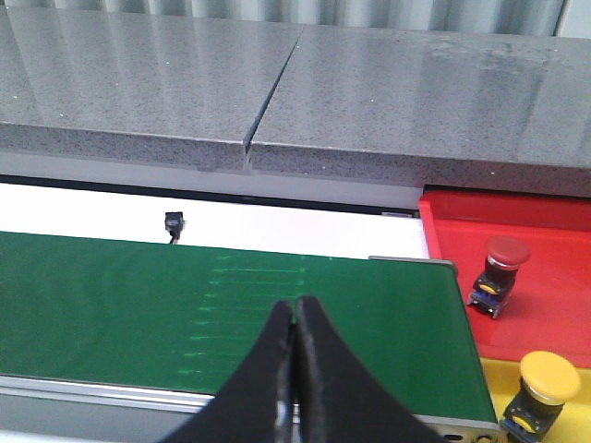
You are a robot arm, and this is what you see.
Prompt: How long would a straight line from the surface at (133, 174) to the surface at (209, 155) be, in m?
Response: 0.121

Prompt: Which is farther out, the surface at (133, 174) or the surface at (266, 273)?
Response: surface at (133, 174)

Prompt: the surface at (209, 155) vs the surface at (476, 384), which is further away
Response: surface at (209, 155)

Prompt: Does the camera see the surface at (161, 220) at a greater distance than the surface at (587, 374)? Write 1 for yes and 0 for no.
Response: 1

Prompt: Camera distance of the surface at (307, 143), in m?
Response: 0.543

